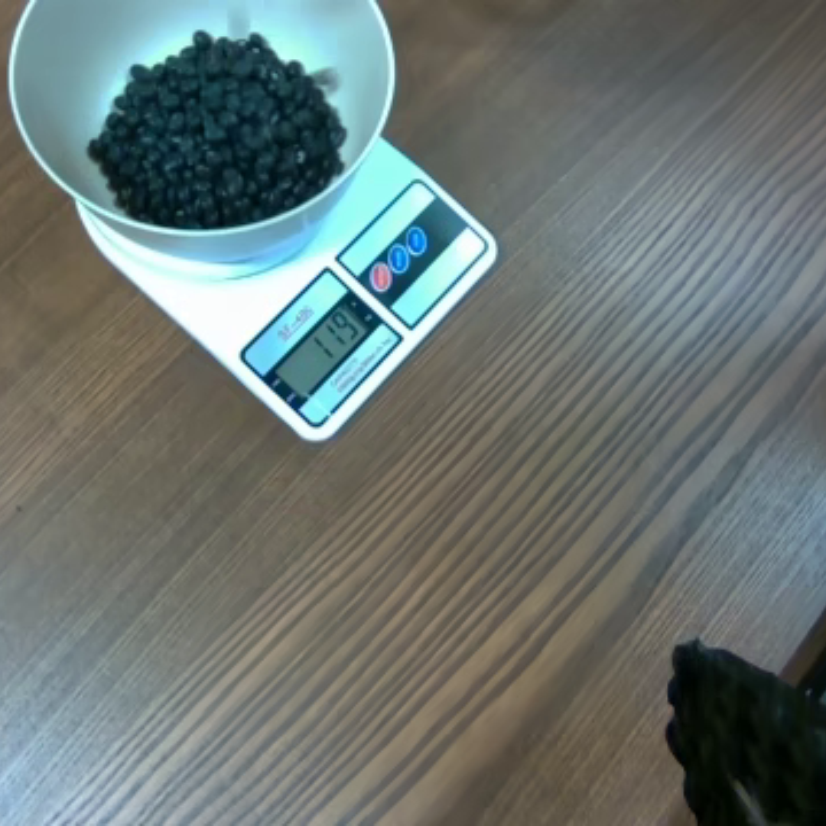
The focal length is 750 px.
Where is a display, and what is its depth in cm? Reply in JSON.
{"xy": [324, 347], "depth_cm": 38.1}
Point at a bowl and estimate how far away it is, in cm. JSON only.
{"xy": [86, 37], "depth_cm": 35.2}
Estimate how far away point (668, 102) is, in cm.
44.7
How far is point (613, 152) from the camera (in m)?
0.44
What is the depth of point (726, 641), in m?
0.38
